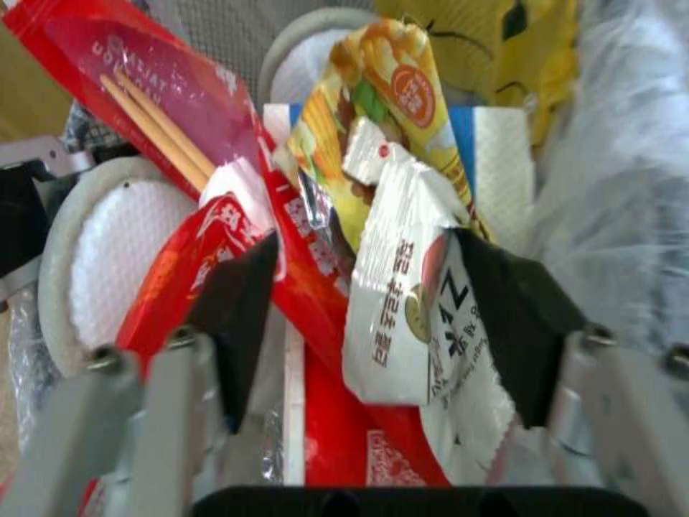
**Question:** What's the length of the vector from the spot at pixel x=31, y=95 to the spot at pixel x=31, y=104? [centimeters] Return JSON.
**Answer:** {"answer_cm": 1.3}

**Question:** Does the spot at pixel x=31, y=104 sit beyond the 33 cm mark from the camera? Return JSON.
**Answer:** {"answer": true}

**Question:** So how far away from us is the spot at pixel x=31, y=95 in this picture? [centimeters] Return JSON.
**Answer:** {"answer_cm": 62.8}

